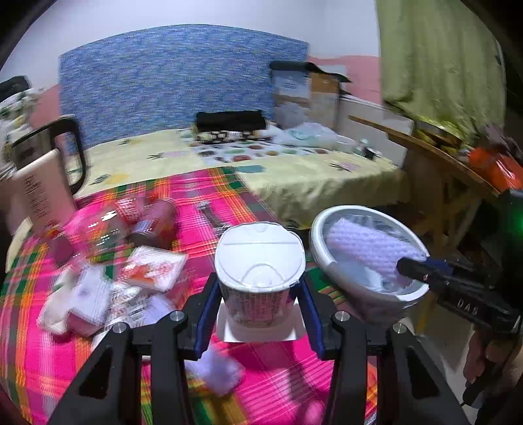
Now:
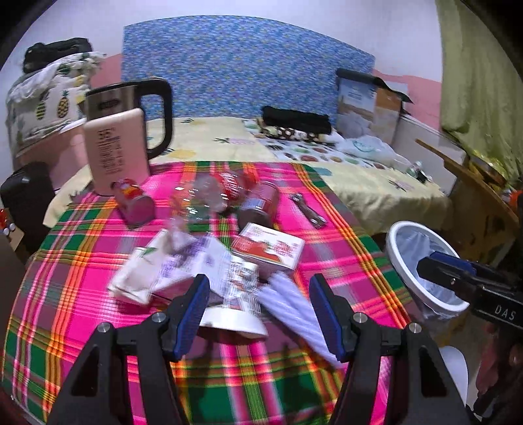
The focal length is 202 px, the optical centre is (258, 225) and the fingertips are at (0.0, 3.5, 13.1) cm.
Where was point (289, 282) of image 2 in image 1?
[163, 304]
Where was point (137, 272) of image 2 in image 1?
[52, 307]
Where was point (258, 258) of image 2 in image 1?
[139, 282]
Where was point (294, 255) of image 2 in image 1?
[171, 274]
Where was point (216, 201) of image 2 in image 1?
[122, 227]
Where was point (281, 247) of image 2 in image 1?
[161, 267]
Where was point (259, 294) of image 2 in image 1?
[141, 318]
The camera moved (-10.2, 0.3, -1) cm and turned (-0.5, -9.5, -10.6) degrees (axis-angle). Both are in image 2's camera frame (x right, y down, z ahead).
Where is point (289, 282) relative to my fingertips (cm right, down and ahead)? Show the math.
Match in image 1: (163, 304)
Lens distortion: too large to triangulate
Depth by eye: about 18.7 cm
Right of the camera: about 3.0 cm
Down from the camera: about 5.5 cm
From the fingertips = (right, down, depth) - fingertips = (3.0, 5.5, 18.7) - (0.0, 3.5, 13.1) = (3.0, 2.0, 5.6) cm
Would closing now pinch that exact spot? no
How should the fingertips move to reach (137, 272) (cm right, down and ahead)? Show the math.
Match in image 1: (52, 307)
Lens distortion: too large to triangulate
Depth by eye: about 16.2 cm
Right of the camera: about -11.5 cm
Down from the camera: about 4.4 cm
From the fingertips = (right, down, depth) - fingertips = (-11.5, 4.4, 16.2) - (0.0, 3.5, 13.1) = (-11.5, 0.9, 3.1) cm
Would closing now pinch that exact spot? no
